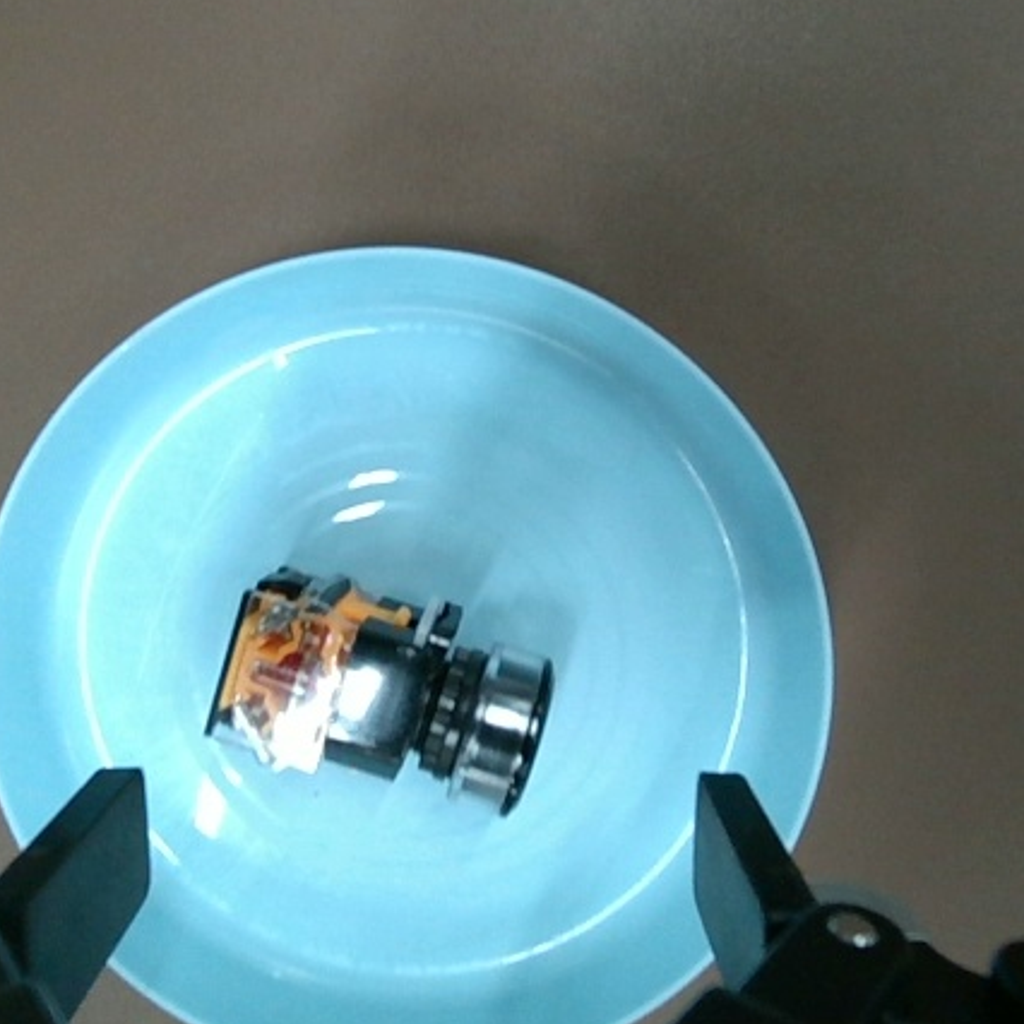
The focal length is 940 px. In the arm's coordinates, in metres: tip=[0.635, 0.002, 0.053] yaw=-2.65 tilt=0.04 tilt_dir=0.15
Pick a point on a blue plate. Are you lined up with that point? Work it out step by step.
Blue plate: pixel (426, 424)
Going straight down, the gripper lands at: (433, 765)
Error right in the picture ≈ -0.001 m
Error up in the picture ≈ 0.070 m
Picture right, in the arm's axes = (cos(yaw), sin(yaw)) = (cos(-2.65), sin(-2.65)) = (-0.882, -0.472)
Picture up, in the arm's axes = (-sin(yaw), cos(yaw)) = (0.472, -0.882)
Move = error right * picture right + error up * picture up = -0.001 * (-0.882, -0.472) + 0.070 * (0.472, -0.882) = (0.034, -0.061) m
Target = tip + move = (0.635, 0.002) + (0.034, -0.061) = (0.669, -0.059) m
Length of the move = sqrt(0.034^2 + (-0.061)^2) = 0.070 m
Lined up (within 0.02 m)? 0.070 >= 0.02, so no
